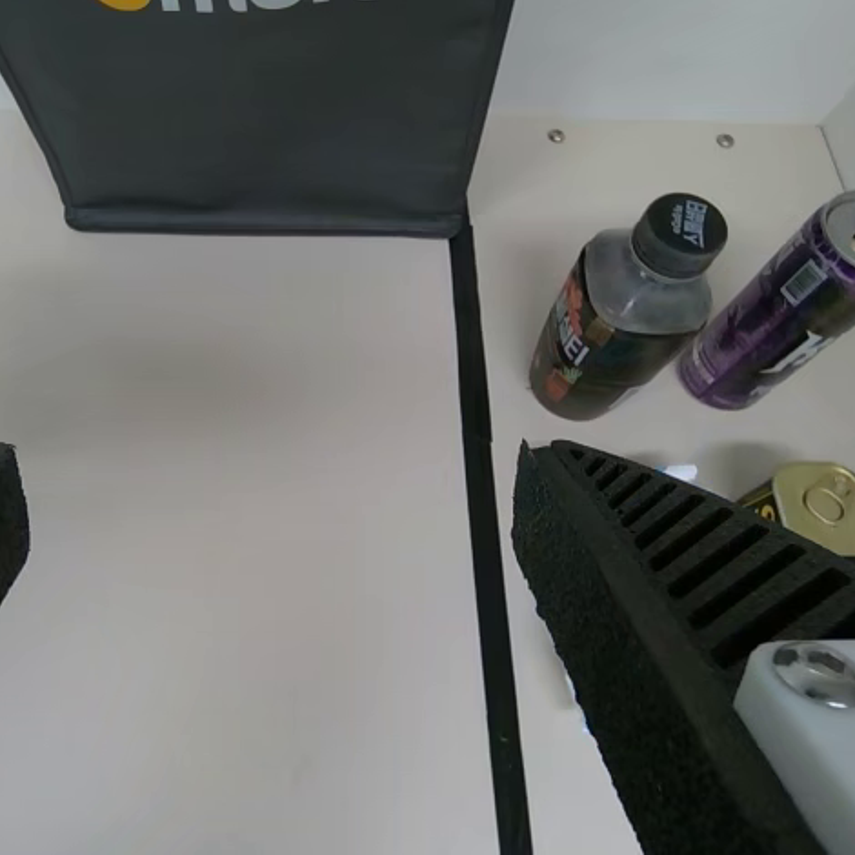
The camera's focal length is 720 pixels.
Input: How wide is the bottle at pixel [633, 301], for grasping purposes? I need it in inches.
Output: 3.0 inches
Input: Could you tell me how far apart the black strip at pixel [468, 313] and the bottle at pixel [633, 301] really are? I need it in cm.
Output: 16.0 centimetres
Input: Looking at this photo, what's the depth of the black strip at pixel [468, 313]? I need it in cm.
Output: 52.0 centimetres
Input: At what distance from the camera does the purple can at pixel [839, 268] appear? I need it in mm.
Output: 364 millimetres
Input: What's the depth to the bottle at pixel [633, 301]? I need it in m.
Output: 0.371 metres
